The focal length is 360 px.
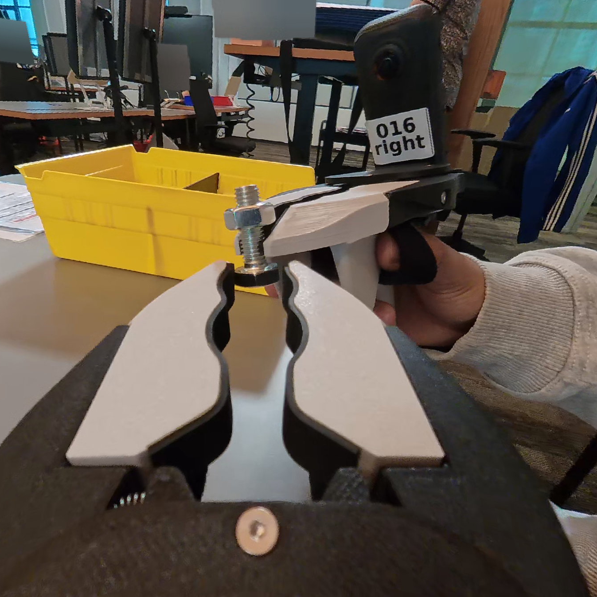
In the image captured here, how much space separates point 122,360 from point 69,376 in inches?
0.45

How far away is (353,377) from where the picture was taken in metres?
0.080

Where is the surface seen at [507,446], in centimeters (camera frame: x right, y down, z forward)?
(3.7, 2.7, 7.0)

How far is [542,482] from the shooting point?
3.598 ft

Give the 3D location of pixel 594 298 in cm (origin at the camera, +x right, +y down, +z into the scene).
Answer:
(17.1, 0.0, 23.0)

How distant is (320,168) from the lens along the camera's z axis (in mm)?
2420

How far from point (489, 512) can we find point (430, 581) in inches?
0.70

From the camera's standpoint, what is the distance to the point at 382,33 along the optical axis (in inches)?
7.70

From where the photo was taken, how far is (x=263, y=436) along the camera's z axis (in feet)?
0.731

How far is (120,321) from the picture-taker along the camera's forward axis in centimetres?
30.1

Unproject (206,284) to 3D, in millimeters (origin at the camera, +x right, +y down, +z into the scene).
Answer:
(-29, -4, 108)

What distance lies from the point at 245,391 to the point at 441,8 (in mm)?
2062

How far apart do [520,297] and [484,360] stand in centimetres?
4.3

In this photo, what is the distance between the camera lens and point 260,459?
20.8cm

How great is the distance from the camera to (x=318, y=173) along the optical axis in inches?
92.07

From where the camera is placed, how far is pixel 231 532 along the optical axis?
0.050m

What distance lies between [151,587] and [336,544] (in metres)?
0.024
